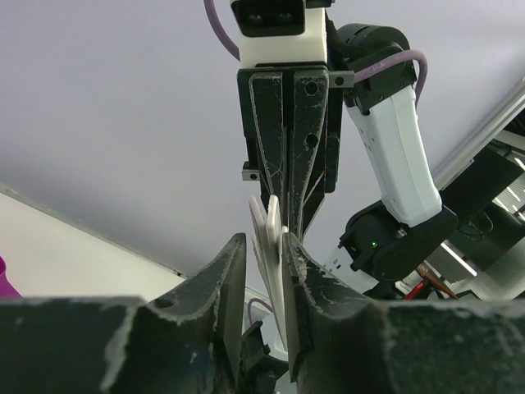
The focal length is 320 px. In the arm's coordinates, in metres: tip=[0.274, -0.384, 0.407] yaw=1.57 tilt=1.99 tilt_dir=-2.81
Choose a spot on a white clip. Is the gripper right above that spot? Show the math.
White clip: at (272, 242)
Spot straight below the gripper: below the picture
Gap right in the picture ≈ 0.002 m
Gap up in the picture ≈ -0.009 m (measured parallel to the ground, though from here the point appears above the landing spot)
Picture right, in the arm's axes = (cos(yaw), sin(yaw)) = (cos(1.57), sin(1.57)) = (0.001, 1.000)
Picture up, in the arm's axes = (-sin(yaw), cos(yaw)) = (-1.000, 0.001)
Move = gap right * picture right + gap up * picture up = 0.002 * (0.001, 1.000) + (-0.009) * (-1.000, 0.001) = (0.009, 0.002) m
Target = tip + move = (0.274, -0.384) + (0.009, 0.002) = (0.283, -0.382) m
Length of the move = sqrt(0.009^2 + 0.002^2) = 0.009 m
Lined up (within 0.02 m)? 0.009 < 0.02, so yes
